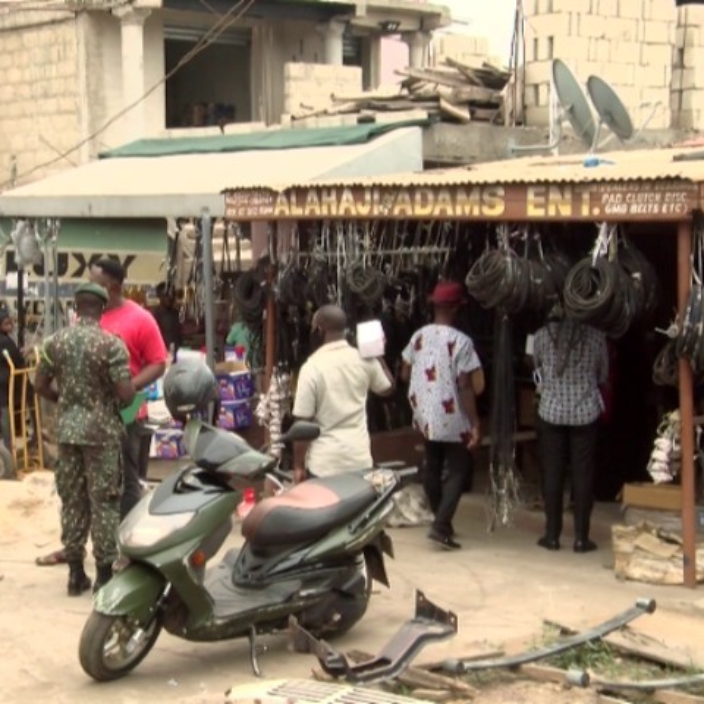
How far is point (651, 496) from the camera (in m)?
7.980
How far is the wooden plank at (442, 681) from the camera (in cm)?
555.1
